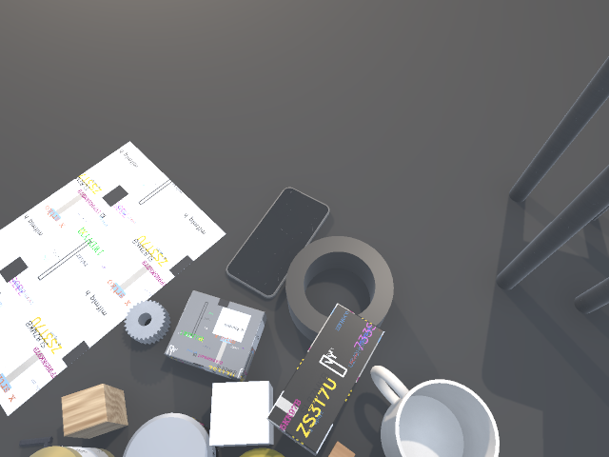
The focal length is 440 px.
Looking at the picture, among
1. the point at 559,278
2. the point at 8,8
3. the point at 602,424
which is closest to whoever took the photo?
the point at 602,424

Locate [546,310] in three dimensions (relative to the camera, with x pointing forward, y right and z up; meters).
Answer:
(0.498, 0.274, -0.093)

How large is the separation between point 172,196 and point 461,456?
1.460 ft

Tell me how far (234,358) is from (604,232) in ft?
1.539

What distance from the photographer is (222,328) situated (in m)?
0.467

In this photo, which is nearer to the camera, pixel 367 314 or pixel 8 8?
pixel 367 314

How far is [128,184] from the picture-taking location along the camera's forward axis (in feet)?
1.928

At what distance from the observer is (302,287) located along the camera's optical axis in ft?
1.527

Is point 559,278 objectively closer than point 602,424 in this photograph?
No

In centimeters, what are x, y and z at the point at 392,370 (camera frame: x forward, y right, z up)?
(47.1, 9.4, -15.2)

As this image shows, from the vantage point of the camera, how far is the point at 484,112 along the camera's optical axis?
0.634m

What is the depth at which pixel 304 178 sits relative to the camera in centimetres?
58.7

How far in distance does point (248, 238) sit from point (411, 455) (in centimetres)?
29.2

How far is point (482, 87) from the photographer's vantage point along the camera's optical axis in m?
0.658

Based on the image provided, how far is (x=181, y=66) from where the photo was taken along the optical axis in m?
0.690

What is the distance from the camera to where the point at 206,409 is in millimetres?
456

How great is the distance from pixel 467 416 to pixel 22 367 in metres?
0.466

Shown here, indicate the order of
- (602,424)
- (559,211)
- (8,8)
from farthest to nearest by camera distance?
(8,8)
(559,211)
(602,424)

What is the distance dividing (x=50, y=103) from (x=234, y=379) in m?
0.502

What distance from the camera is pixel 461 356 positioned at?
1.562 ft

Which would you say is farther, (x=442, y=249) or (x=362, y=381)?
(x=442, y=249)

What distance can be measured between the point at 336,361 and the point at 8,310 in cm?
42.2

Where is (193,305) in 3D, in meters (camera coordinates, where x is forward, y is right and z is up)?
(0.480, -0.121, -0.084)
